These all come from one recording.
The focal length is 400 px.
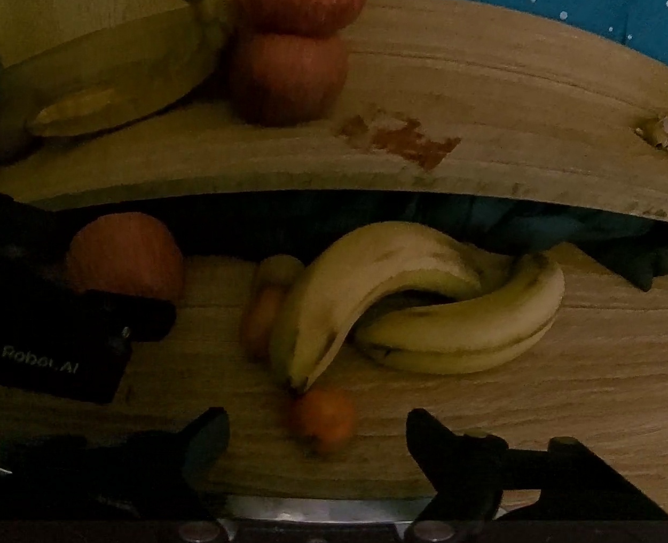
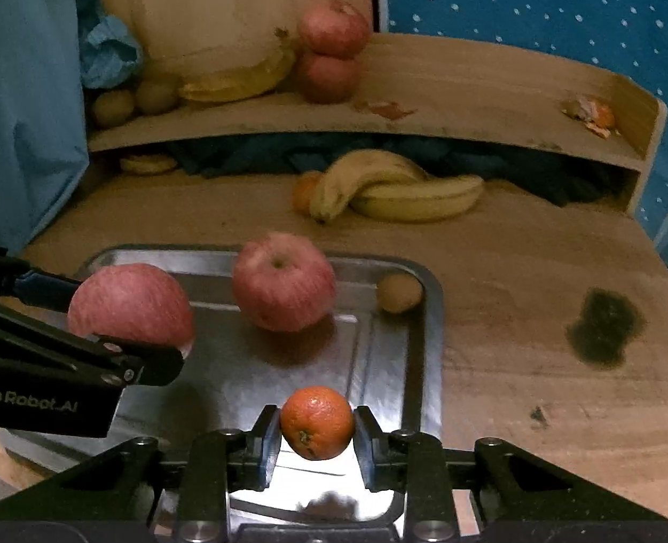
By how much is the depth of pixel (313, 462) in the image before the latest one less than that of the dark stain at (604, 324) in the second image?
3.6 inches
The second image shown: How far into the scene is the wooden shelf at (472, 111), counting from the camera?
around 15.0 inches
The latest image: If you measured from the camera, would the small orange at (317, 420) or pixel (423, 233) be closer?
the small orange at (317, 420)
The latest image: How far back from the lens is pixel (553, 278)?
around 11.5 inches
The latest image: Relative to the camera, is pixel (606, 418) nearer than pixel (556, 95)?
yes
